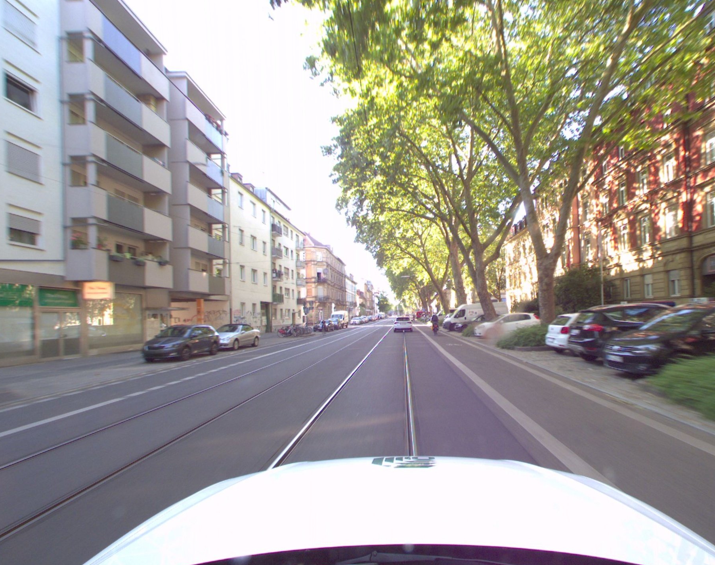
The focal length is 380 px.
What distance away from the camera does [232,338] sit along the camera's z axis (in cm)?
2119

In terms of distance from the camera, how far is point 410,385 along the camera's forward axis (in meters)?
7.94

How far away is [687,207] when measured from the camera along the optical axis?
20701mm

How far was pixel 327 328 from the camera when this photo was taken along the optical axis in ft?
148

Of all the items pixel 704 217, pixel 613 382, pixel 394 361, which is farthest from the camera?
pixel 704 217

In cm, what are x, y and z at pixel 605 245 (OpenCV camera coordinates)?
(2080, -305, 3026)

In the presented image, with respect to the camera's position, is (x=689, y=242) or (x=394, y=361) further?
(x=689, y=242)

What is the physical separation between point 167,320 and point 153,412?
21.0 m

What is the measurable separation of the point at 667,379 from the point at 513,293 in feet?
175

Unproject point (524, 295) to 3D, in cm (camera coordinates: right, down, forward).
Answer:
(2335, 174, 5085)

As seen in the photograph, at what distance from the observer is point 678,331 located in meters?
7.44

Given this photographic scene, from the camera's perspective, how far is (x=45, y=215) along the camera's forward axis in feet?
59.8

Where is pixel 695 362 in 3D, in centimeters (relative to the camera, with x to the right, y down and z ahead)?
(586, 136, 595)

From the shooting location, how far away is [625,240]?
2741 cm

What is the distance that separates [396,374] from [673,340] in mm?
6108

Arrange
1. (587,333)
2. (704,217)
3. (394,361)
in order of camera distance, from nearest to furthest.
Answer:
(587,333) → (394,361) → (704,217)

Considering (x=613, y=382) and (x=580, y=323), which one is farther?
(x=580, y=323)

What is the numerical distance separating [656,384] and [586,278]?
23.8 meters

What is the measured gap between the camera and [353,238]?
155 ft

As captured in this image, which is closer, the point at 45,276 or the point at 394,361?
the point at 394,361

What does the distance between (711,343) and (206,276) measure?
27.6 metres

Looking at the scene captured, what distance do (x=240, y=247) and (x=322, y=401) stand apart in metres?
32.8

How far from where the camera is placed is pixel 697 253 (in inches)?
792
